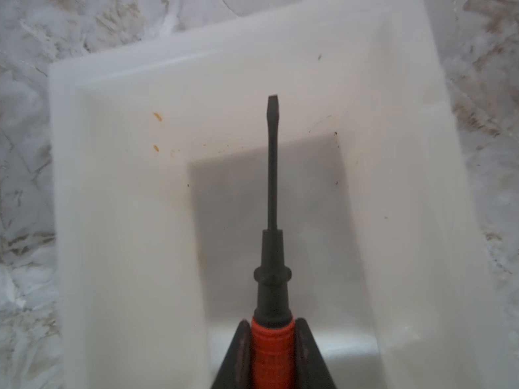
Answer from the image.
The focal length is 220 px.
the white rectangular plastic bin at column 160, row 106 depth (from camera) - 8.0 centimeters.
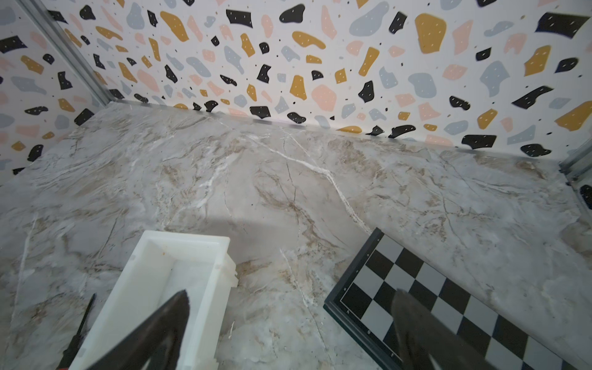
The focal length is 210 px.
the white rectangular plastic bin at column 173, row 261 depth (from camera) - 32.2 centimeters.
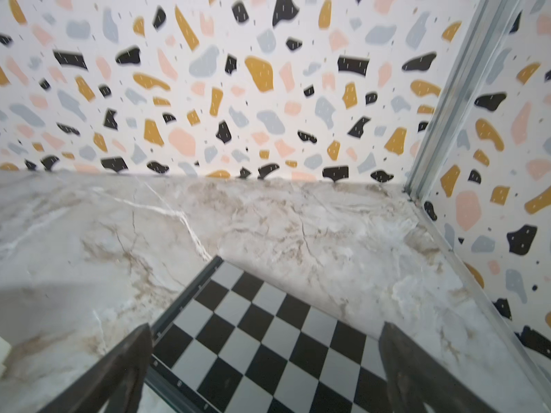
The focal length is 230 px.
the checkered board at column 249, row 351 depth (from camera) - 20.2 centimeters.
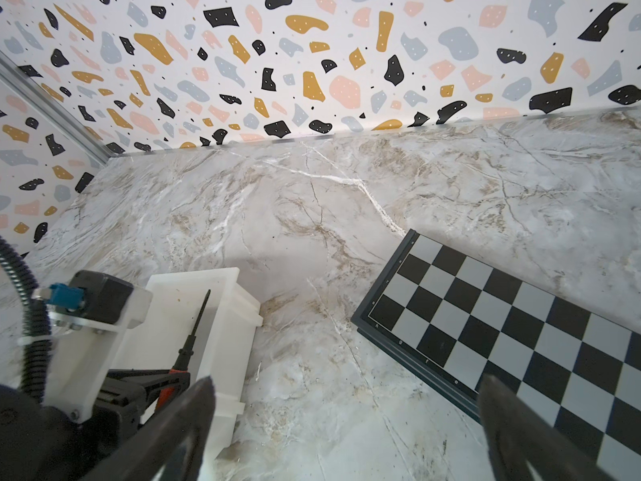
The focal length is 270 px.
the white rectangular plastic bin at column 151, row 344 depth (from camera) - 31.0 centimeters.
